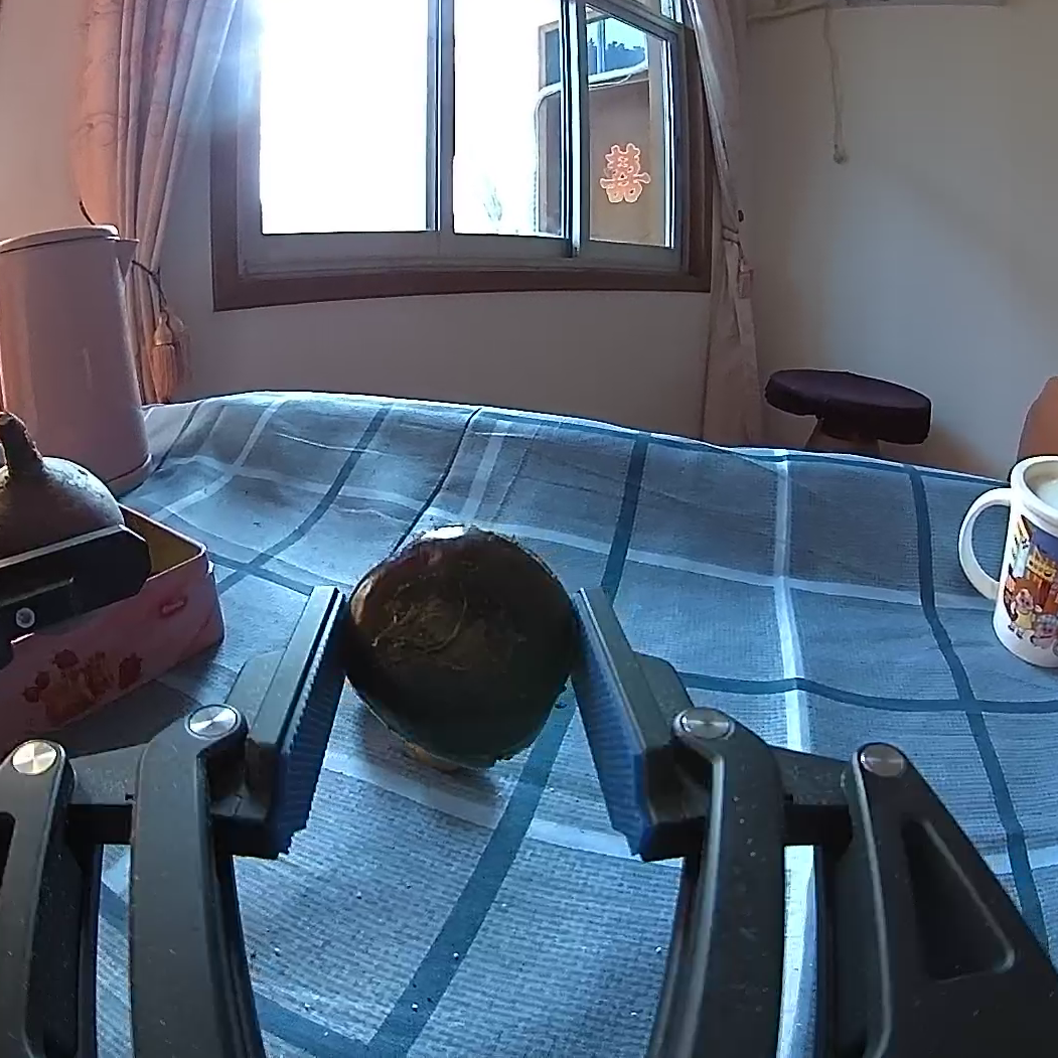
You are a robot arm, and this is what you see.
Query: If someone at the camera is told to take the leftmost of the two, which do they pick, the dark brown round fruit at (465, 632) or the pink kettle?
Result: the pink kettle
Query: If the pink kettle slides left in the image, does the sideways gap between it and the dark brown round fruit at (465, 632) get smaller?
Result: no
